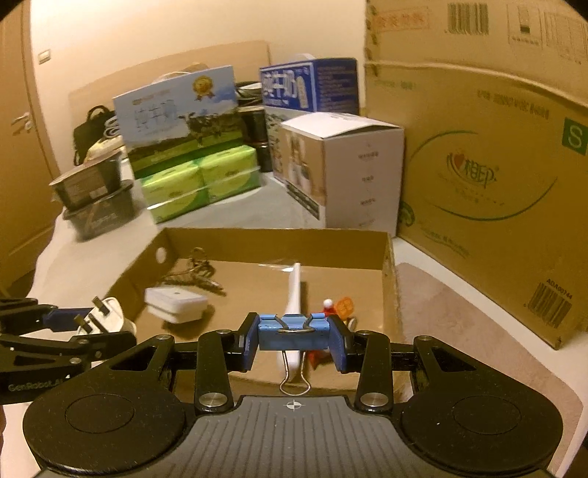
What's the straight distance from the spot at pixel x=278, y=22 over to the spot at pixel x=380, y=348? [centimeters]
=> around 187.4cm
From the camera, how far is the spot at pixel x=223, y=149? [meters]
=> around 0.591m
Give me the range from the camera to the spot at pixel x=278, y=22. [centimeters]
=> around 125.0cm
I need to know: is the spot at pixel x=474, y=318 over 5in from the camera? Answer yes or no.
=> yes
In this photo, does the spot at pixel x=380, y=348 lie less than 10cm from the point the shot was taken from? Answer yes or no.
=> yes
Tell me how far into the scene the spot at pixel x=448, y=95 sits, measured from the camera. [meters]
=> around 0.241m
